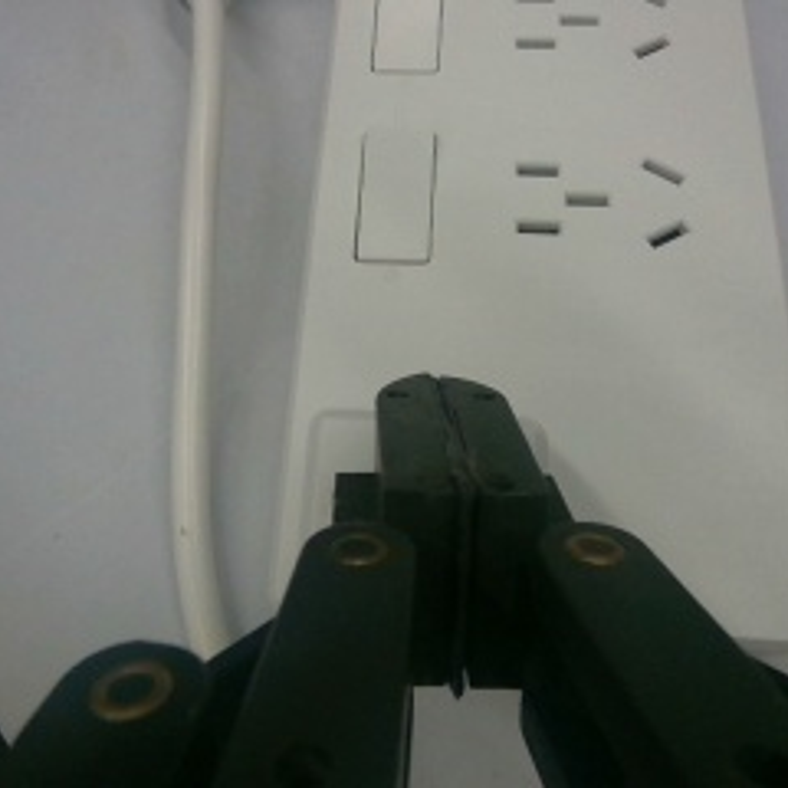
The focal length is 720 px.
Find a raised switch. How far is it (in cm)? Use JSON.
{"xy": [395, 198], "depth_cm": 13.3}
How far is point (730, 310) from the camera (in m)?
0.122
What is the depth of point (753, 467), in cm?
11.3
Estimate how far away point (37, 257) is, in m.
0.162
